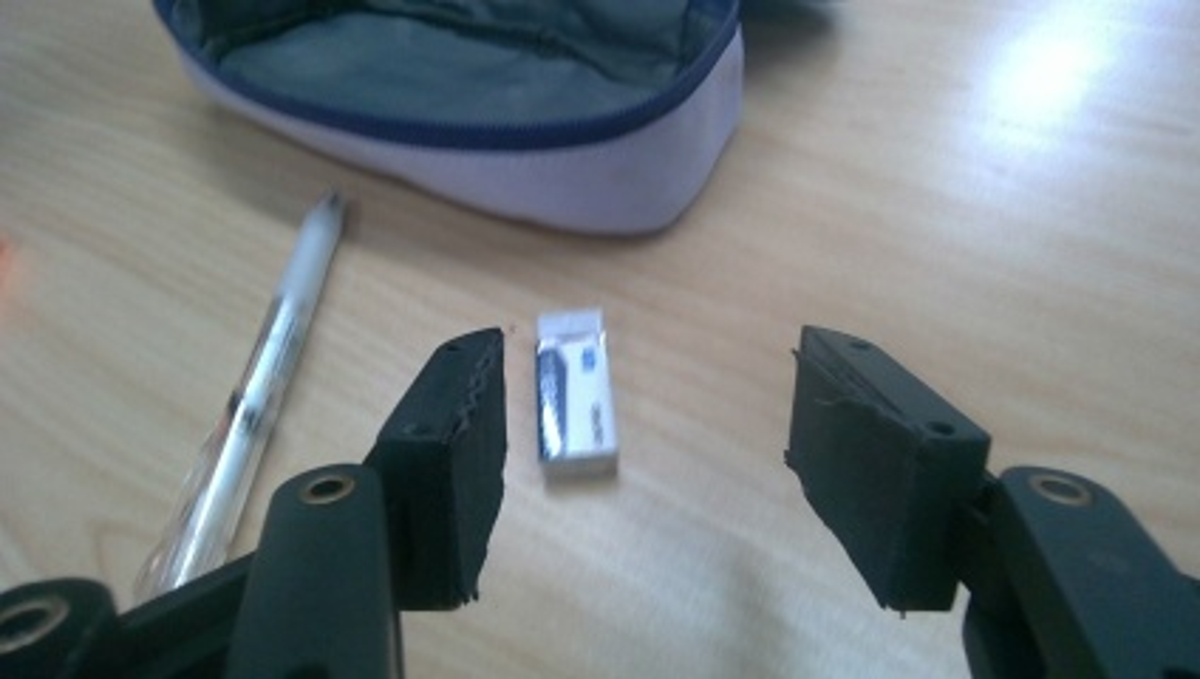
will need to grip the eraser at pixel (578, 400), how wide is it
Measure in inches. I'd put it at 0.7in.
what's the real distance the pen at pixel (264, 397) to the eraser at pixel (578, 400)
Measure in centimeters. Best guess: 8.0cm.
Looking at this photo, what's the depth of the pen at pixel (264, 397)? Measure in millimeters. About 155mm from the camera.
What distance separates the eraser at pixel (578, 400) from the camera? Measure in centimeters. 14.6cm, roughly.
